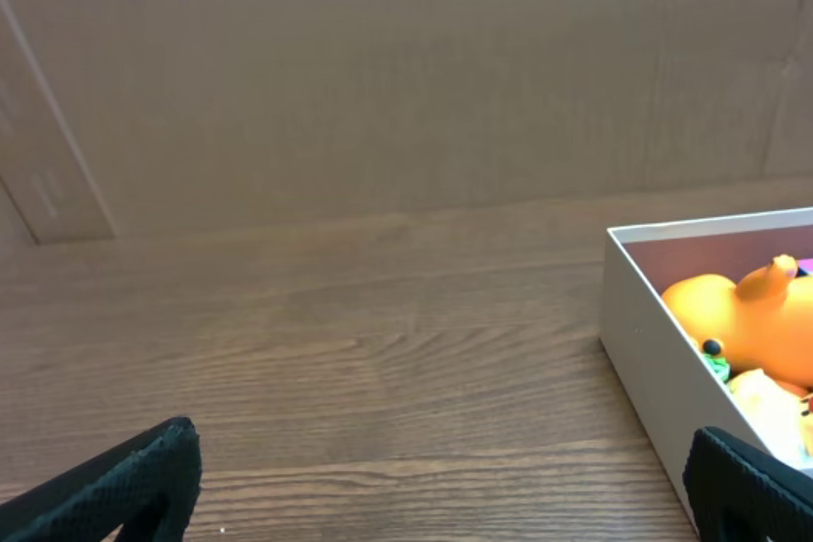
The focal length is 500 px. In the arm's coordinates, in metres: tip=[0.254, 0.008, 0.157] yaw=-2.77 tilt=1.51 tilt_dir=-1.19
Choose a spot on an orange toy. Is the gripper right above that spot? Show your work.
Orange toy: pixel (806, 327)
Going straight down, the gripper lands: below the picture
Offset right in the picture ≈ 0.185 m
Offset up in the picture ≈ 0.150 m
Picture right, in the arm's axes = (cos(yaw), sin(yaw)) = (cos(-2.77), sin(-2.77)) = (-0.932, -0.363)
Picture up, in the arm's axes = (-sin(yaw), cos(yaw)) = (0.363, -0.932)
Move = offset right * picture right + offset up * picture up = 0.185 * (-0.932, -0.363) + 0.150 * (0.363, -0.932) = (-0.118, -0.207) m
New position = tip + move = (0.254, 0.008) + (-0.118, -0.207) = (0.136, -0.199) m
Length of the move = sqrt((-0.118)^2 + (-0.207)^2) = 0.238 m
Lined up (within 0.02 m)? 0.238 >= 0.02, so no
